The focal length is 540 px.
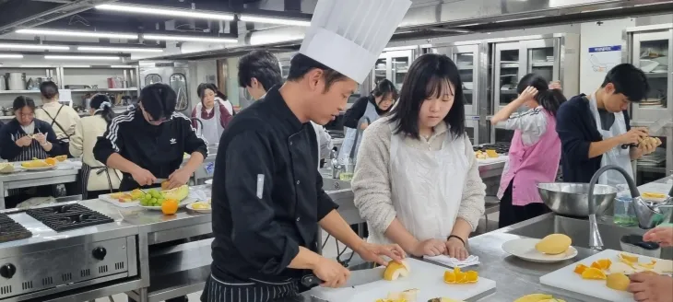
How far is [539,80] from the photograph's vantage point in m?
3.65

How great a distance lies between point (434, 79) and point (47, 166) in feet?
14.1

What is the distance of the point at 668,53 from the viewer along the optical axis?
17.0 ft

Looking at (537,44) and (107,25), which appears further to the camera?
(107,25)

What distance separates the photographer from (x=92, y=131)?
4445 millimetres

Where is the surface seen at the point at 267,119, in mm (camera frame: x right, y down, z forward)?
(-179, -83, 1414)

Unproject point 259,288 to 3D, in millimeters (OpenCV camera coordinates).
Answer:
(-212, 380, 1493)

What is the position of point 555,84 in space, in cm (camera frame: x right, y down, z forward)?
(160, -49, 397)

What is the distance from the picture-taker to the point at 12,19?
218 inches

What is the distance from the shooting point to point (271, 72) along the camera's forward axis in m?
3.01

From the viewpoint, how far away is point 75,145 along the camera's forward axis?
15.2ft

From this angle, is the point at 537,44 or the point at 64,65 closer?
the point at 537,44

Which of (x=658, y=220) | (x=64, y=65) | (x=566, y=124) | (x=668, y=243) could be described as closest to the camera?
(x=668, y=243)

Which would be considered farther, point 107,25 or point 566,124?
point 107,25

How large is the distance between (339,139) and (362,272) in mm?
5448

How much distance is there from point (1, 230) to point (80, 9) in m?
3.04

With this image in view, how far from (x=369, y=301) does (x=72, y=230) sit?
152cm

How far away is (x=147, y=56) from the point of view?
11.0m

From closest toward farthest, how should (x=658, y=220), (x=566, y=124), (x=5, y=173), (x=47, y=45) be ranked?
(x=658, y=220), (x=566, y=124), (x=5, y=173), (x=47, y=45)

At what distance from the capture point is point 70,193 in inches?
214

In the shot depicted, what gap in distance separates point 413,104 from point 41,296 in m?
1.68

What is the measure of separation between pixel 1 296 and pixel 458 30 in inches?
217

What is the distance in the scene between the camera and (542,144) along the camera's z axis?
3449 mm
